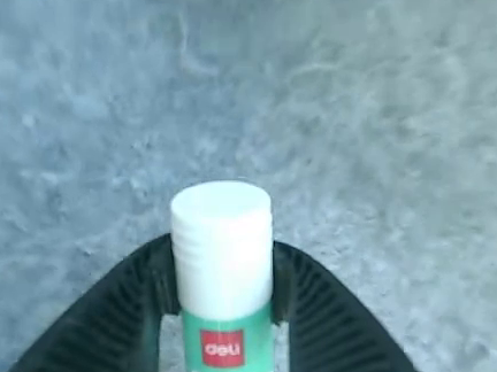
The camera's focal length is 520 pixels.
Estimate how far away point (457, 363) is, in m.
0.183
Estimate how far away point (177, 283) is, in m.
0.119
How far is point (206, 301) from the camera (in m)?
0.114
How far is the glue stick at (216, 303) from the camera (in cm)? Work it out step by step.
Real span ≈ 2.0 cm
Edges: (180, 304), (269, 303)
Apparent span = √((269 − 180)² + (304 − 303)²) = 89 px
Depth = focal length × real span / apparent span = 520 × 2.0 / 89 = 11.7 cm
